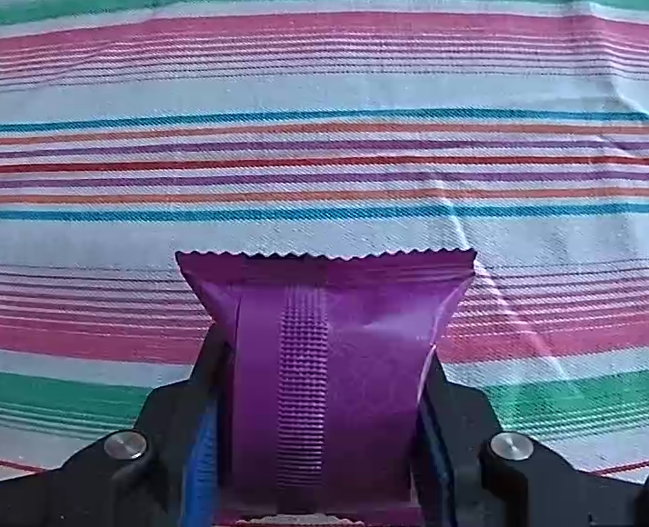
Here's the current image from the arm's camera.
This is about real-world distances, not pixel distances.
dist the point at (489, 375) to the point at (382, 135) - 0.070 meters
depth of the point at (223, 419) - 0.095 meters
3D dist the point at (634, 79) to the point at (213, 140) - 0.134 meters
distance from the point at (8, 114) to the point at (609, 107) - 0.191 meters
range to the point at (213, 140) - 0.150 meters
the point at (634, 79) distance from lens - 0.153 meters
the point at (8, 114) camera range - 0.156 meters
